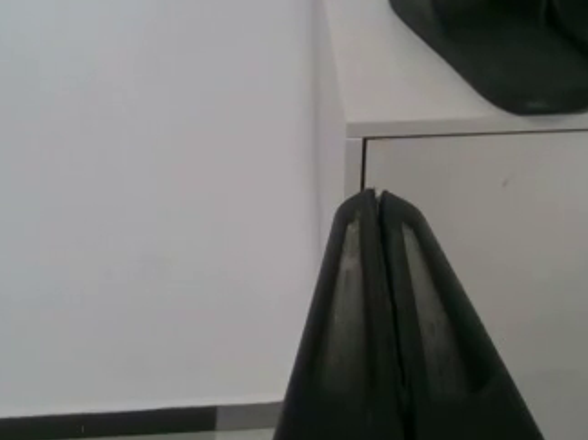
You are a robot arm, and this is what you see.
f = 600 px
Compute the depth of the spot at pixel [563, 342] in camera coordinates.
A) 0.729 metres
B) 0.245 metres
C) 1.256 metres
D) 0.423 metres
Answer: D)
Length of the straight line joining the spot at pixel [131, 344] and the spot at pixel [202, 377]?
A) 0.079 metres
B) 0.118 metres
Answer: B)
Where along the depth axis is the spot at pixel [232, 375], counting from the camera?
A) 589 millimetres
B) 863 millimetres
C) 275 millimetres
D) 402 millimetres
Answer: B)
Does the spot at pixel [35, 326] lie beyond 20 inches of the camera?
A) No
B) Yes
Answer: B)
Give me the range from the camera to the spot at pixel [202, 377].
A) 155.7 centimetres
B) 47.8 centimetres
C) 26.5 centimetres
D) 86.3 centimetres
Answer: D)
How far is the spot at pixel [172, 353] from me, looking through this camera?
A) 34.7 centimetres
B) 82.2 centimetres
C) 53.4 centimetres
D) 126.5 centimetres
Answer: B)
